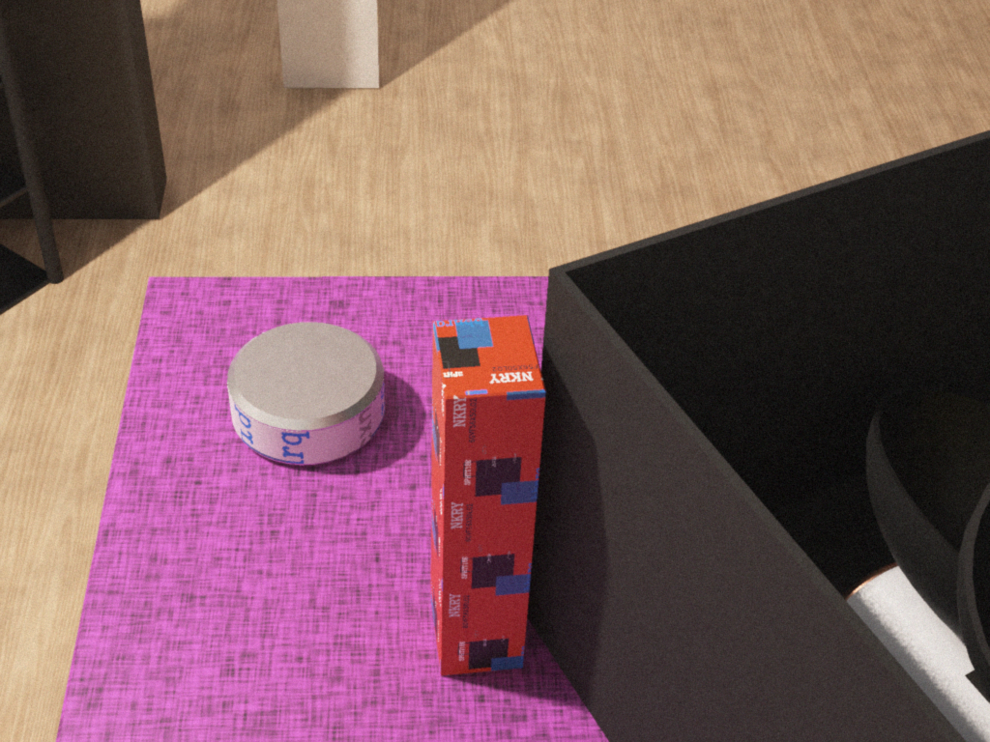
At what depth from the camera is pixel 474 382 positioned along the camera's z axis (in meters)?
0.567

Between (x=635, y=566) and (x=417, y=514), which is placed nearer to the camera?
(x=635, y=566)

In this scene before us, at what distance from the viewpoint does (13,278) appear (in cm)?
198.7

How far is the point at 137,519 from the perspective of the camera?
75.3cm

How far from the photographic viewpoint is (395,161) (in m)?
2.225

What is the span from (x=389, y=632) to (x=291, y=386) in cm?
15.0

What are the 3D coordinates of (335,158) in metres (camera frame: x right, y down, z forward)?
(-0.244, -0.326, 2.224)

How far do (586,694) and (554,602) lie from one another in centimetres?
4.5

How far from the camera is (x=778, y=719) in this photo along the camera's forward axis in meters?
0.510

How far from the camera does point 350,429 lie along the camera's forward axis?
77.3 centimetres

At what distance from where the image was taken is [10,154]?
2007 mm

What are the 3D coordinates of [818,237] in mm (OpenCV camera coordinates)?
(141, -58, 631)

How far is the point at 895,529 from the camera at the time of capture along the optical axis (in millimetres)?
601

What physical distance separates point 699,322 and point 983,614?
0.564 ft

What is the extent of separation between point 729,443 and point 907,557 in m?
0.128

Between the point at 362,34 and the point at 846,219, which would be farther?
the point at 362,34

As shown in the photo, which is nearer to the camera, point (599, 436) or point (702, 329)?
point (599, 436)
